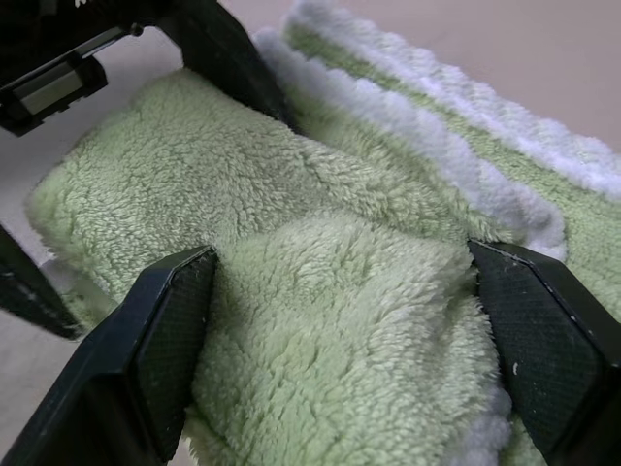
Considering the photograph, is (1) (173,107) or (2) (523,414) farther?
(1) (173,107)

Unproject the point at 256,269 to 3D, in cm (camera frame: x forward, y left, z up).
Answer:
(9.0, 1.1, -0.9)

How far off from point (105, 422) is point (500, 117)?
0.125 metres

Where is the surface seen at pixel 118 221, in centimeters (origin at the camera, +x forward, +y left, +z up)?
(9.4, 4.6, 0.3)

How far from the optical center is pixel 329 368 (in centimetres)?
7.1

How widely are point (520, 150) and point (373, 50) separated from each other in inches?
2.16

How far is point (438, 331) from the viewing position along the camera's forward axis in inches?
3.00

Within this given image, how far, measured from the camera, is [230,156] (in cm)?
10.3

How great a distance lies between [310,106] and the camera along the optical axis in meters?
0.118

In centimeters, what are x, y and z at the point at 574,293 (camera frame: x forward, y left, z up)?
(6.6, -4.7, -1.1)

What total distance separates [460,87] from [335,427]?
0.352 feet

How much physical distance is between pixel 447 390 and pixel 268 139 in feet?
0.244

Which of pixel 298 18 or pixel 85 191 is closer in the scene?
pixel 85 191

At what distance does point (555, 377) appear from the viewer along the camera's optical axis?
0.064 metres

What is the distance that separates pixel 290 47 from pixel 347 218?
0.073 metres

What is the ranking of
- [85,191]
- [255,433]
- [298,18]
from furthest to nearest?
[298,18]
[85,191]
[255,433]

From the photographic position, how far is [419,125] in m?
0.105

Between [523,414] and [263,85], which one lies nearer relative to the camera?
[523,414]

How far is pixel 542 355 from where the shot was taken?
0.219ft

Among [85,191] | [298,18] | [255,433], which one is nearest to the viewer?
[255,433]

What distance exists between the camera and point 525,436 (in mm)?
71

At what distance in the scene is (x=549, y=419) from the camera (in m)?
0.065

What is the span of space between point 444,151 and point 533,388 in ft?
0.195
